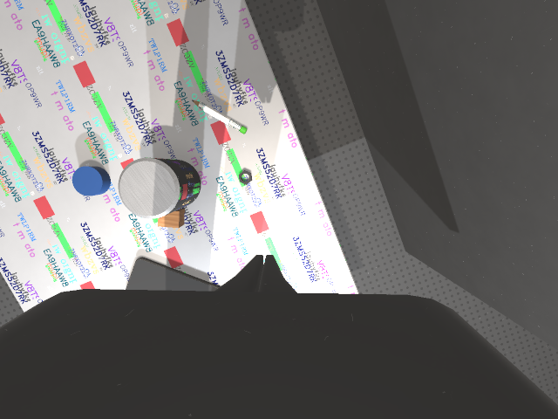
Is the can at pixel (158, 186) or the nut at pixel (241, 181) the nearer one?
The can is nearer.
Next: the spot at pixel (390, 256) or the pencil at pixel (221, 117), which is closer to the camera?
That would be the pencil at pixel (221, 117).
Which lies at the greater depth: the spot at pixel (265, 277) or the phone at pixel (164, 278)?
The more distant is the phone at pixel (164, 278).
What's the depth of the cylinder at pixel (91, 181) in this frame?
Around 42.6 centimeters.
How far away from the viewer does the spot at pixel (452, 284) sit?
It's 118.0 centimeters away.
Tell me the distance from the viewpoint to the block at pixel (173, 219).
Somewhere near 43.2 centimeters.
